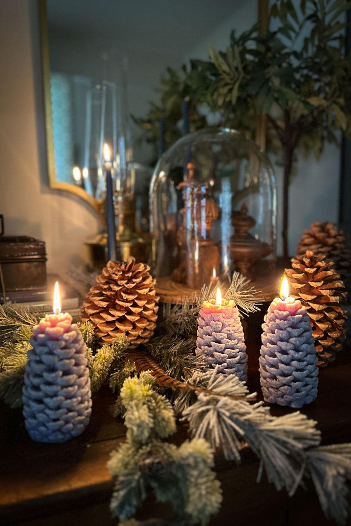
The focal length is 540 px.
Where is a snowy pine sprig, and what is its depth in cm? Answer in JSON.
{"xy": [193, 304], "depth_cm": 71.0}
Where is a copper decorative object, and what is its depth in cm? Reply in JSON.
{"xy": [196, 233], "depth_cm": 79.9}
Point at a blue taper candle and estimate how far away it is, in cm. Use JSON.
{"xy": [109, 207], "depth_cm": 75.0}
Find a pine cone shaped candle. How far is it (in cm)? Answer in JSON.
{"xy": [57, 381], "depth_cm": 53.5}
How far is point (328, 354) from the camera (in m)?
0.673
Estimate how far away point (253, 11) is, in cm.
104.0
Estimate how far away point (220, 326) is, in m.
0.610
